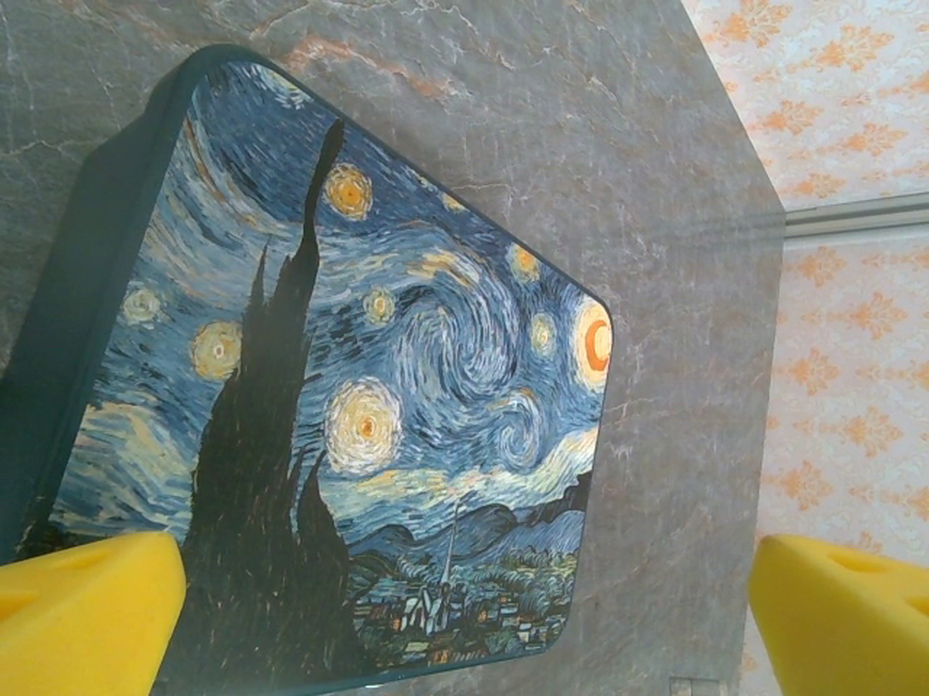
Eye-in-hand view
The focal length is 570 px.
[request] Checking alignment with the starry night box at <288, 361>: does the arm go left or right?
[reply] left
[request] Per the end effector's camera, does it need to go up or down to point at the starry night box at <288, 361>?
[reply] up
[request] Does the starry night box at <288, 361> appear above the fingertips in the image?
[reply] yes
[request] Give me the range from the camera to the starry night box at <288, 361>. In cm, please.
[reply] 12.0 centimeters
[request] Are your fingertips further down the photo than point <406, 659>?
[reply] no
